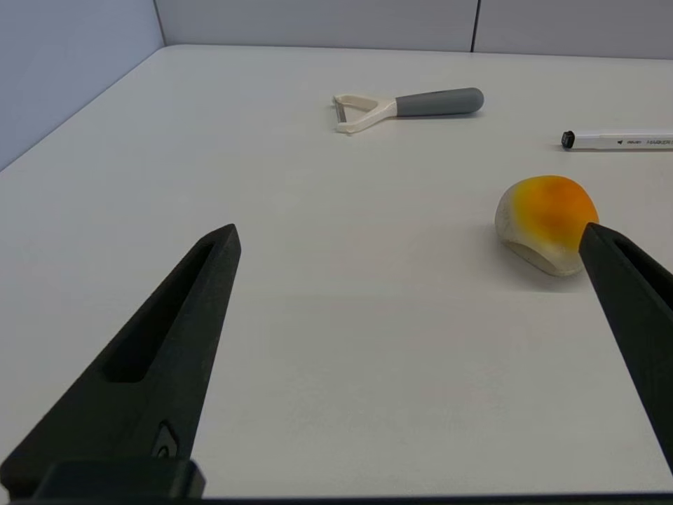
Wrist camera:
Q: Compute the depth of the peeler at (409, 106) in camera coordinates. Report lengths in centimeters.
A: About 41.5cm.
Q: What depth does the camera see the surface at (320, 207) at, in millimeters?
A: About 315mm.
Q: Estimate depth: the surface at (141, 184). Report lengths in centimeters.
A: About 34.8cm.
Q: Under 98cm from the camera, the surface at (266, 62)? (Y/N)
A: Y.
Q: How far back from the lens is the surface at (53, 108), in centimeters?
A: About 42.3cm.
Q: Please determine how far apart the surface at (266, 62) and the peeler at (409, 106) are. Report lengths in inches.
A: About 8.8in.
